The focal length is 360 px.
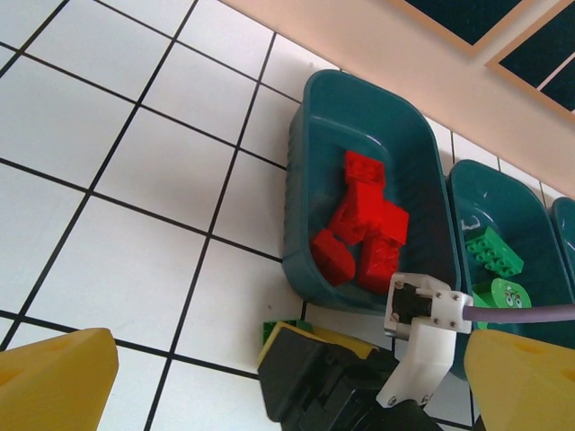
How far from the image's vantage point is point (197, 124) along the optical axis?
0.346m

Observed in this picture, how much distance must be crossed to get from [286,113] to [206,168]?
12.7 centimetres

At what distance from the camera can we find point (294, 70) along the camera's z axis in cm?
44.0

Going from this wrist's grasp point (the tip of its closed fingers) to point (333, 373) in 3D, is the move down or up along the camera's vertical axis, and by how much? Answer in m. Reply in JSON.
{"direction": "down", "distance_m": 0.056}

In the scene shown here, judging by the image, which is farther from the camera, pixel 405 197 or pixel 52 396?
pixel 405 197

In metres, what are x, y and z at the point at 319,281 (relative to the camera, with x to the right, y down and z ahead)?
(0.025, 0.047, 0.262)

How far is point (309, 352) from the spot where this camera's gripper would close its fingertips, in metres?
0.129

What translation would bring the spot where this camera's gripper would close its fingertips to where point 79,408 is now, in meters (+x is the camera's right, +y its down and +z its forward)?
(-0.048, 0.009, -0.014)

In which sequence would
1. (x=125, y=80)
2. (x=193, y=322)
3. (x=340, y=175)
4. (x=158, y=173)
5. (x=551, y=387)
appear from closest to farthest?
1. (x=551, y=387)
2. (x=193, y=322)
3. (x=158, y=173)
4. (x=125, y=80)
5. (x=340, y=175)

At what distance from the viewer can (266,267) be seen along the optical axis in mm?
318

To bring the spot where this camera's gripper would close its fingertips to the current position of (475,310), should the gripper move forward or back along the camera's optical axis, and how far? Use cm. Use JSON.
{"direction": "forward", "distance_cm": 8.9}

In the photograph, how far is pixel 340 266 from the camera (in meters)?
0.316

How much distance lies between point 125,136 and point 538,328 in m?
0.483

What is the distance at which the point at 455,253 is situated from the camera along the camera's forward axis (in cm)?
33.6

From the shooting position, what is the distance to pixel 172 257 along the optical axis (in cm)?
28.5

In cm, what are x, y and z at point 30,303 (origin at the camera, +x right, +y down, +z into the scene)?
(-16.9, 5.7, 23.3)

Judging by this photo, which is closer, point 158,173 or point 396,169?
point 158,173

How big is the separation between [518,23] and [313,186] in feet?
0.986

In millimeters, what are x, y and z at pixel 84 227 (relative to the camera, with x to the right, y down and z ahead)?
(-151, 8, 266)

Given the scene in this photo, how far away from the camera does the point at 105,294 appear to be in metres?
0.254

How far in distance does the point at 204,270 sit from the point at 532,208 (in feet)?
1.345

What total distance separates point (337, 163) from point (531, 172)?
0.394m

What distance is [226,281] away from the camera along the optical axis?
0.973ft

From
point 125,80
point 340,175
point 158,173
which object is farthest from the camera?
point 340,175

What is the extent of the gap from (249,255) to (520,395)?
10.03 inches

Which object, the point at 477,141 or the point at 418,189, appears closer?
the point at 418,189

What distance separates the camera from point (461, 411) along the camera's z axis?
0.344 m
